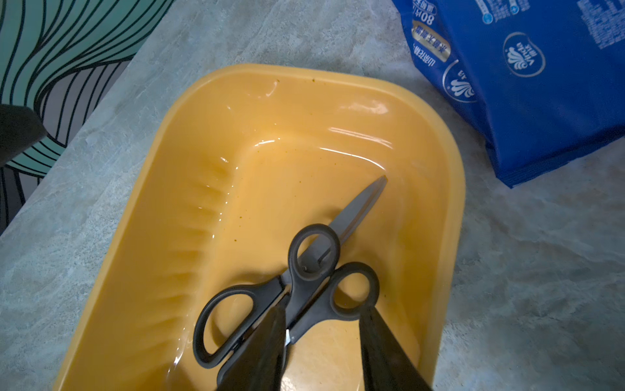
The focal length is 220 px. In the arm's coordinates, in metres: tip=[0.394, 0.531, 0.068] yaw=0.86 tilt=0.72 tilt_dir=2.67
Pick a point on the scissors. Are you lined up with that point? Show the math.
Scissors: at (309, 302)
Where the gripper would land if it went straight down: (331, 299)
Error right in the image ≈ -0.013 m
Error up in the image ≈ -0.002 m
Image right, in the arm's axes = (cos(yaw), sin(yaw)) = (cos(0.86), sin(0.86)) = (0.652, 0.758)
Image up, in the arm's axes = (-sin(yaw), cos(yaw)) = (-0.758, 0.652)
Move = error right × image right + error up × image up = -0.013 × (0.652, 0.758) + (-0.002) × (-0.758, 0.652) = (-0.007, -0.011) m
Target = tip + move = (0.394, 0.531) + (-0.007, -0.011) = (0.387, 0.520) m
Length of the move = √((-0.007)² + (-0.011)²) = 0.013 m
Lined up (within 0.02 m)? 0.013 < 0.02, so yes
